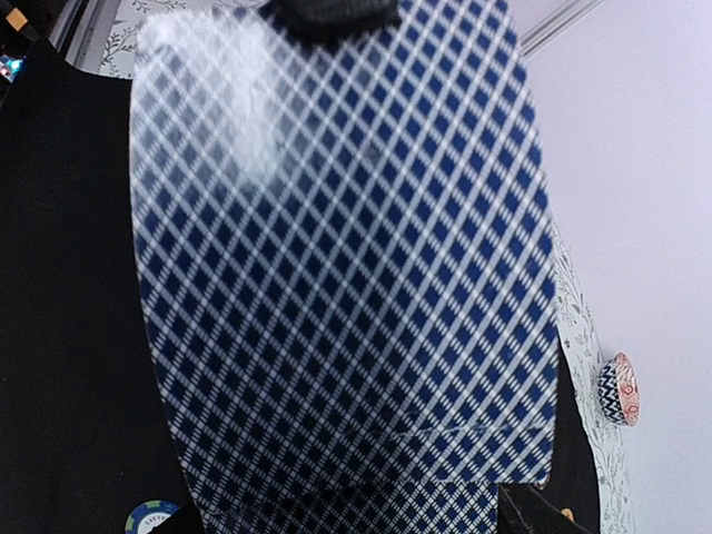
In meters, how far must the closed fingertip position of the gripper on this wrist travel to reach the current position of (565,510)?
0.430

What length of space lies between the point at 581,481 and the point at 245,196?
0.538 meters

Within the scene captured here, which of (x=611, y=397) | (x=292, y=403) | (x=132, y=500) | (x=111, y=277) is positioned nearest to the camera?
(x=292, y=403)

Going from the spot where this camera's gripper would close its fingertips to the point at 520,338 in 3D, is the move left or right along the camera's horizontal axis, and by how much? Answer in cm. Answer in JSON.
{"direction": "right", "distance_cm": 2.8}

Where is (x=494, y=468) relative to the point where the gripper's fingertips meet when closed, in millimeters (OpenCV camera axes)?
(26, -12, -29)

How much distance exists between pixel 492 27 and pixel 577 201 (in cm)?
66.9

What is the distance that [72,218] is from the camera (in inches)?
7.31

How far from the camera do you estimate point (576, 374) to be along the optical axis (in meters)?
0.476

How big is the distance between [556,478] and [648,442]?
0.993 feet

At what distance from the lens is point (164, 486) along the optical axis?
0.535 ft

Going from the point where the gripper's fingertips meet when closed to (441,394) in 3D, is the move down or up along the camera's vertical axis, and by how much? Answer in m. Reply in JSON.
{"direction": "up", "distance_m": 0.029}

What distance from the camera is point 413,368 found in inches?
2.51

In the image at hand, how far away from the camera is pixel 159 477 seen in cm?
16.4

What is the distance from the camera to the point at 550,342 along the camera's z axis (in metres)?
0.063

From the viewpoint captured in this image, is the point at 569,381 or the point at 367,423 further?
the point at 569,381

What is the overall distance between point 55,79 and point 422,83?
0.963 feet

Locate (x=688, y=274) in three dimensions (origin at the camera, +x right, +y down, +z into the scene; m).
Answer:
(0.525, 0.014, 0.443)

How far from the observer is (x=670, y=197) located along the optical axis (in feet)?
1.523

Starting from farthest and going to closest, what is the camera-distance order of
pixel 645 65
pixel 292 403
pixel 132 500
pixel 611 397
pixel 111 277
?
pixel 645 65, pixel 611 397, pixel 111 277, pixel 132 500, pixel 292 403

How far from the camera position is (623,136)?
51.8cm

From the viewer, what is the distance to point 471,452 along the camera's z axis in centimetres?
6.4

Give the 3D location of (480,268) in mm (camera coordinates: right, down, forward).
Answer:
(20, 1, 61)

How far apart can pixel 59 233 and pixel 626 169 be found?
2.422 ft

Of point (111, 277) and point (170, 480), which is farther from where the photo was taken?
point (111, 277)

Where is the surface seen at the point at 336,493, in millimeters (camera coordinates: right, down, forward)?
(-4, 43, 63)

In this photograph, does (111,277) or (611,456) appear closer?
(111,277)
